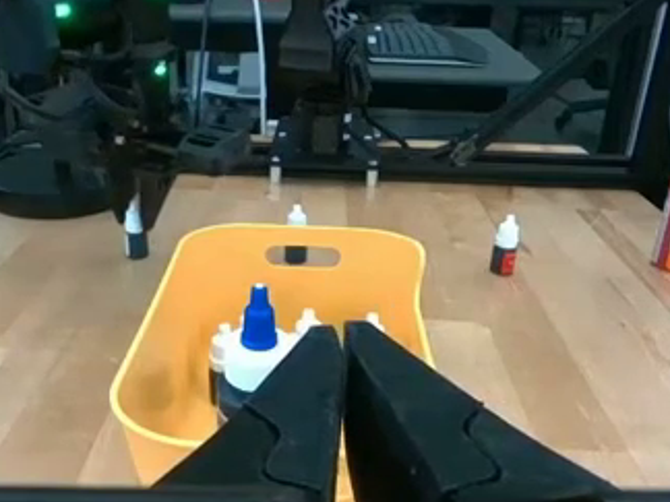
Input: what is distance of the spot at pixel (x=447, y=100) to the camera
Roughly is fine.
Output: 42 inches
Input: quick check: the spot at pixel (x=154, y=428) or the spot at pixel (x=29, y=346) closer to cam?
Output: the spot at pixel (x=154, y=428)
Input: Compute the norm of the vector from the spot at pixel (x=462, y=333) to the spot at pixel (x=447, y=100). Roughly is fine.
Output: 27 inches
Input: Can you tell how far the spot at pixel (x=633, y=52) is from the camera? Roughly is fine.
Output: 30 inches
Input: Camera distance of the spot at pixel (x=462, y=333)? Roughly is fine.
Output: 19 inches
Input: How far is the spot at pixel (x=606, y=83) from where the picture was taken? Roughly is fine.
Output: 33 inches
